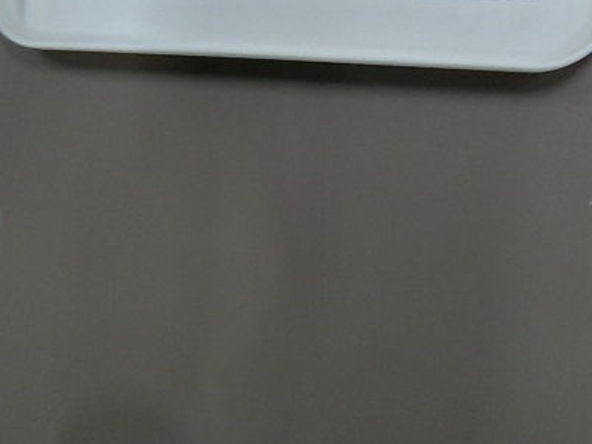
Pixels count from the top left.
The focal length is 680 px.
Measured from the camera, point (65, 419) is 0.344 meters away.
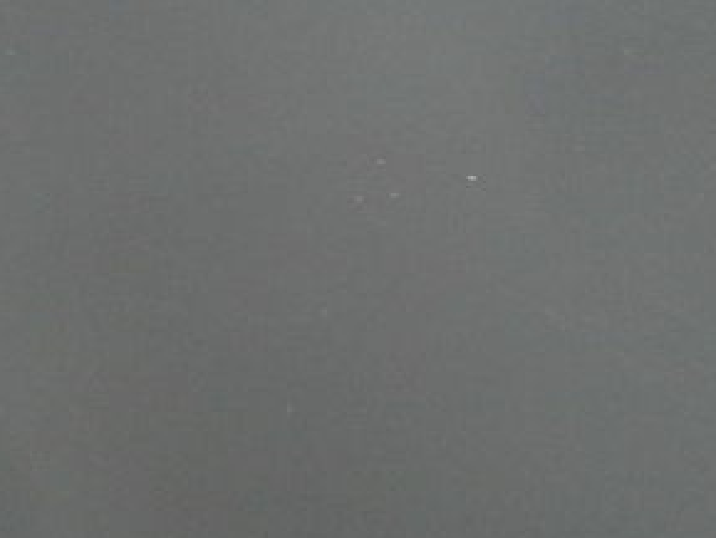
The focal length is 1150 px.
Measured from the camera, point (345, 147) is 0.309 meters away.
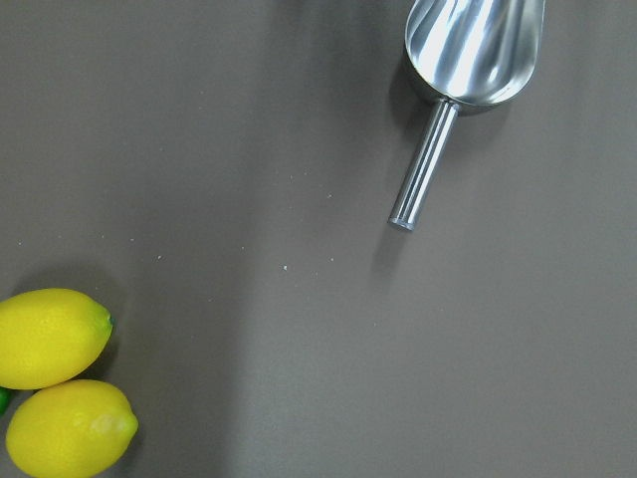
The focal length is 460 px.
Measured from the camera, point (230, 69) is 0.356 meters away.
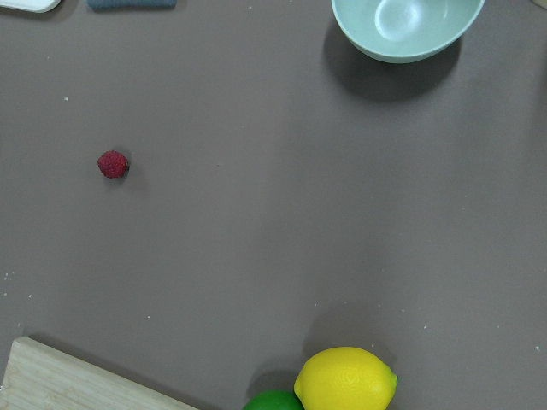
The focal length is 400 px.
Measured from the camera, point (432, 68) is 0.394 meters away.
